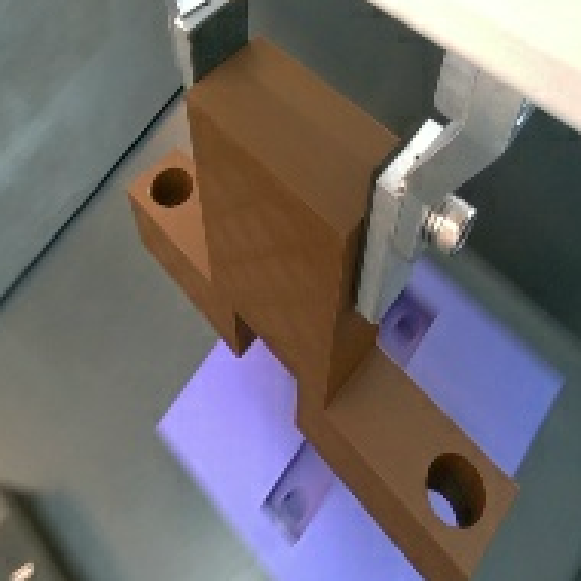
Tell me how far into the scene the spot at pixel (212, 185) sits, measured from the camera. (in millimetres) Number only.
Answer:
149
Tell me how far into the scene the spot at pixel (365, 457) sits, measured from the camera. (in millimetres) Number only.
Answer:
162
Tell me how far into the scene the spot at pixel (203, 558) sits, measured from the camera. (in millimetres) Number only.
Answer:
401
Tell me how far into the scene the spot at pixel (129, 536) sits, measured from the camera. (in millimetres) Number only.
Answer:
410
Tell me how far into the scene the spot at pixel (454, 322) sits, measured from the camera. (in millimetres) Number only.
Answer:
400
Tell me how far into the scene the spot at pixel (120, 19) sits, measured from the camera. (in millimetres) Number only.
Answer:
528
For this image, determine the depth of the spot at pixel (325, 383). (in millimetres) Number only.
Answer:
156
